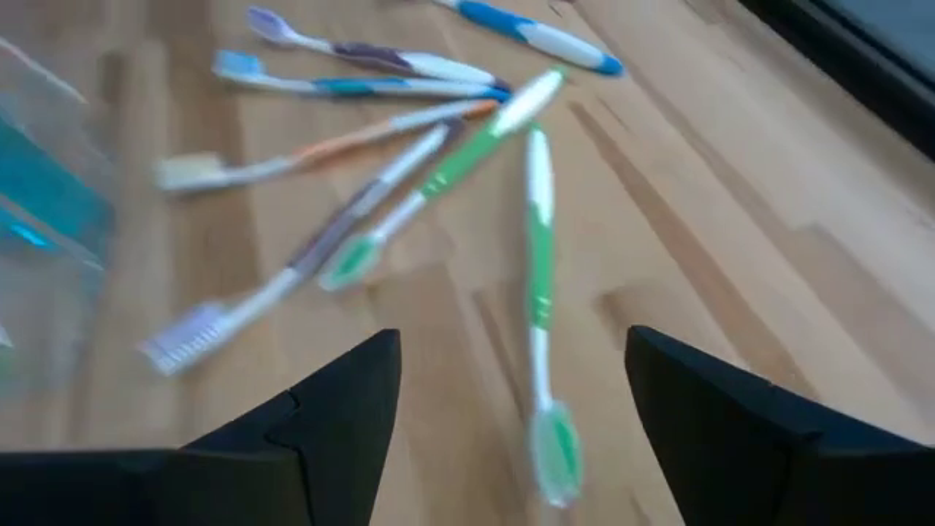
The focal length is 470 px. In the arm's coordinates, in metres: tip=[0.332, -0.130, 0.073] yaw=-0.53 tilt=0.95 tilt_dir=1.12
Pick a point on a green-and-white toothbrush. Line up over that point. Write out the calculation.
Green-and-white toothbrush: at (539, 287)
Where the gripper would land: (527, 432)
Error right in the image ≈ 0.008 m
Error up in the image ≈ 0.059 m
Image right, in the arm's axes = (cos(yaw), sin(yaw)) = (cos(-0.53), sin(-0.53)) = (0.863, -0.506)
Image up, in the arm's axes = (-sin(yaw), cos(yaw)) = (0.506, 0.863)
Move = error right * image right + error up * image up = 0.008 * (0.863, -0.506) + 0.059 * (0.506, 0.863) = (0.037, 0.047) m
Goal = tip + move = (0.332, -0.130) + (0.037, 0.047) = (0.369, -0.083) m
Length of the move = sqrt(0.037^2 + 0.047^2) = 0.060 m
Lined up before moving (within 0.02 m)? 0.060 >= 0.02, so no
